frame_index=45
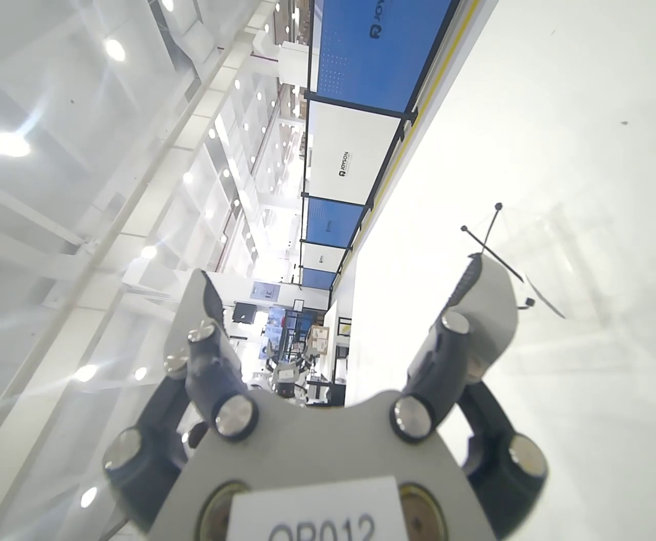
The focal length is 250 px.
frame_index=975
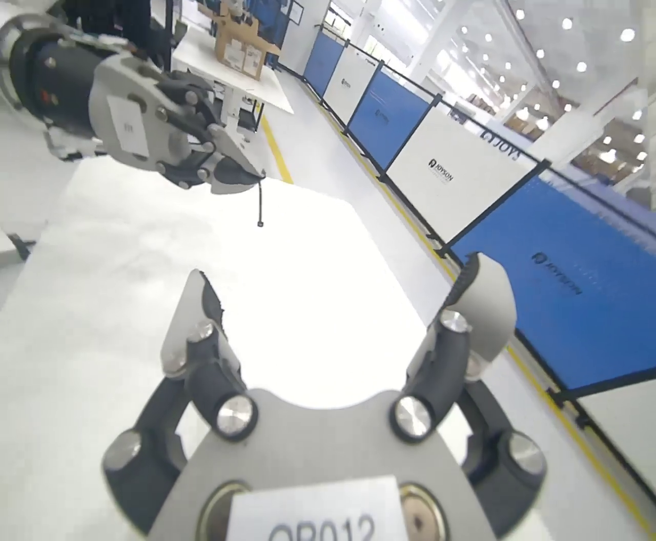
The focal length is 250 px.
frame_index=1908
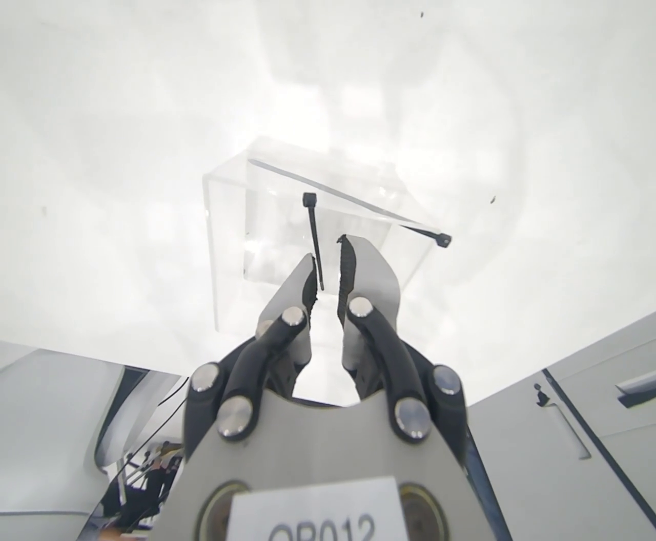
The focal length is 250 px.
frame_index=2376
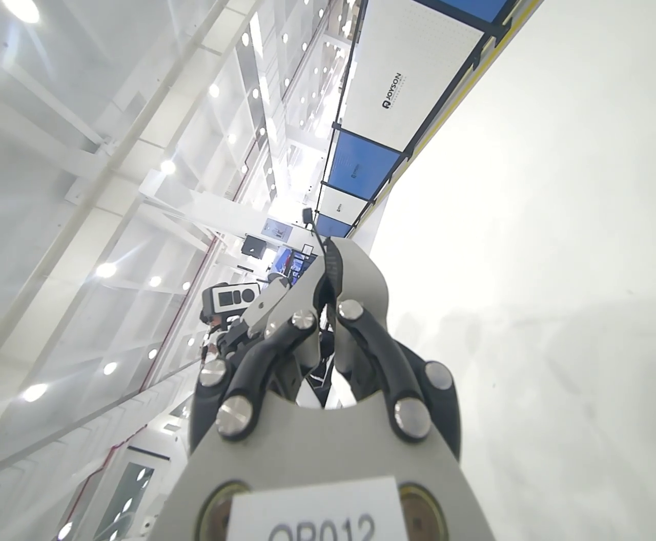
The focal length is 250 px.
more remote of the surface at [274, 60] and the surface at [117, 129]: surface at [274, 60]
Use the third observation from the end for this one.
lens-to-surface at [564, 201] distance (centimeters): 164
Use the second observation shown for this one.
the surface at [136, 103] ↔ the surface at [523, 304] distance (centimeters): 234
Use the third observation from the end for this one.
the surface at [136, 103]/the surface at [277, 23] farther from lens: surface at [277, 23]
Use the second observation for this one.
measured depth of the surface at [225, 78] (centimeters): 108
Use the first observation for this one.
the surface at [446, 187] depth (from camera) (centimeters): 35
